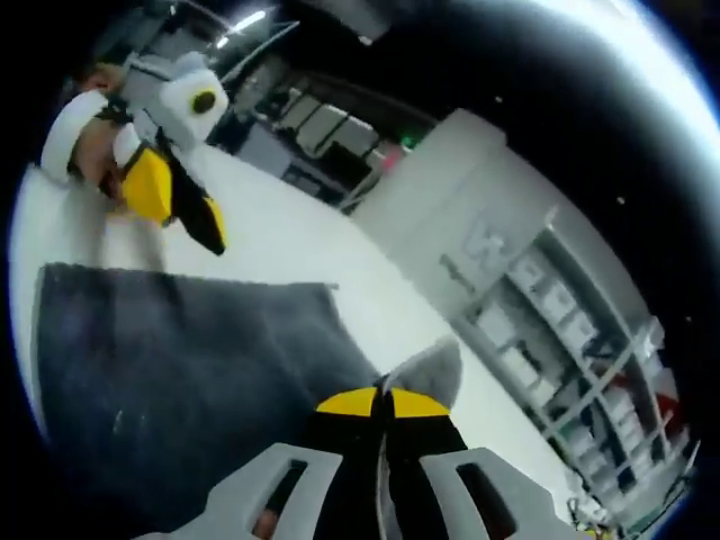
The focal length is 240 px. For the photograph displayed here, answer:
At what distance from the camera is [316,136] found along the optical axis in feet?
12.482

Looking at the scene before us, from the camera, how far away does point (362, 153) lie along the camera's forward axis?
3506 millimetres

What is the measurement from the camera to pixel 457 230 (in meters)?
2.554

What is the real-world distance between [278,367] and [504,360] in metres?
2.311

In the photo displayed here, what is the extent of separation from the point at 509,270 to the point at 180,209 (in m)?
2.143

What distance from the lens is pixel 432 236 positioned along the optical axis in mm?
2652

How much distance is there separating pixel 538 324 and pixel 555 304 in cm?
71.2

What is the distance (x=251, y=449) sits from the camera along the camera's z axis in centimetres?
10.8

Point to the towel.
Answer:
[169, 371]

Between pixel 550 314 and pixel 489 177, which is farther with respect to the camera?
pixel 489 177

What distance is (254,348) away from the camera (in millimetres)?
178

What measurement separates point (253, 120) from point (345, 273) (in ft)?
8.732

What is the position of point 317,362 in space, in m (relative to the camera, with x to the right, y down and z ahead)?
(-0.056, 0.081, 0.220)

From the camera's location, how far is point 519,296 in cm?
224.8

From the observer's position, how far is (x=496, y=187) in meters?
2.372

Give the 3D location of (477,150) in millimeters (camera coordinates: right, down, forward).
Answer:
(1178, -1492, 2277)

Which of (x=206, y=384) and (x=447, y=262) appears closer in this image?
(x=206, y=384)

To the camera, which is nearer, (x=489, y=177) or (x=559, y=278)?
(x=559, y=278)
